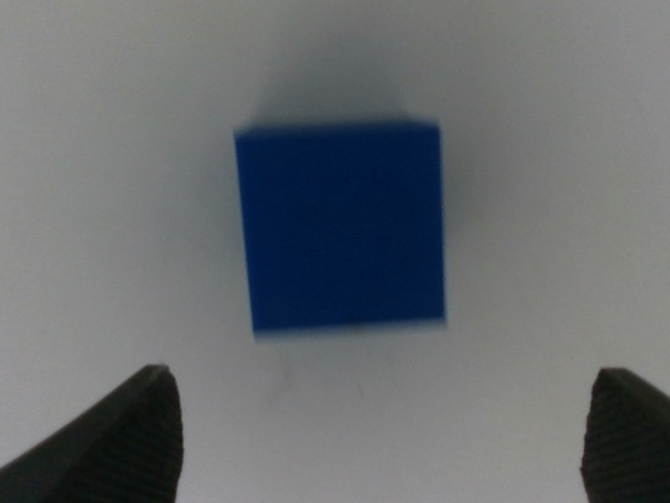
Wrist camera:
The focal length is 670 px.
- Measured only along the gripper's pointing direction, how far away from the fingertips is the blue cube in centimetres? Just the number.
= 5.9
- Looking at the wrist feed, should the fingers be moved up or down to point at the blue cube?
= up
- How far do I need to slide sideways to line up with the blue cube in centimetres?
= 1.0 to the left
